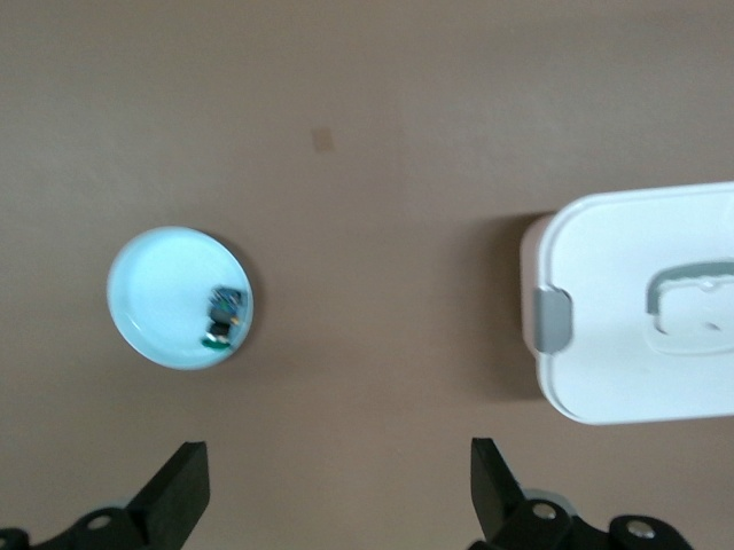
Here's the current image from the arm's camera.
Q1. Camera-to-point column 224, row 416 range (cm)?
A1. About 62.0 centimetres

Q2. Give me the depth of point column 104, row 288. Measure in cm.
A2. About 59.1 centimetres

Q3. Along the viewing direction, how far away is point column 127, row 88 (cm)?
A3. About 54.8 centimetres

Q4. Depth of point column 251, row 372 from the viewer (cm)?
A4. About 60.9 centimetres

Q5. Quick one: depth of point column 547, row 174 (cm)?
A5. About 56.4 centimetres

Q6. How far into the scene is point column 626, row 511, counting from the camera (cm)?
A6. About 64.1 centimetres

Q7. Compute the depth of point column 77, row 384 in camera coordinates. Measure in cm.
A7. About 61.3 centimetres

